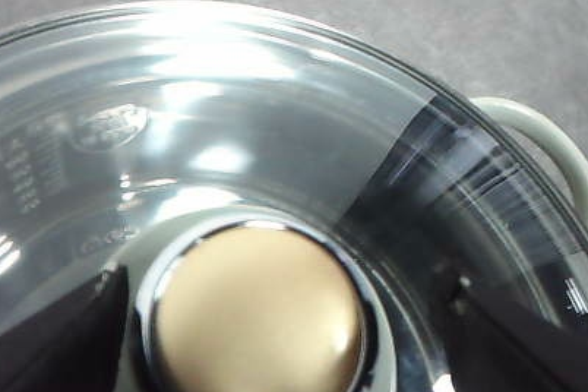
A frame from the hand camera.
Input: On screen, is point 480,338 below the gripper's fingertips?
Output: Yes
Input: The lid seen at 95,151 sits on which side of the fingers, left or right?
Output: Left
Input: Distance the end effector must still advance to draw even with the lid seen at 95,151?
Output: 3.7 inches
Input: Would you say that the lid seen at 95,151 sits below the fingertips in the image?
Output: No
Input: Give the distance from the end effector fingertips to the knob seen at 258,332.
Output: 0.6 inches
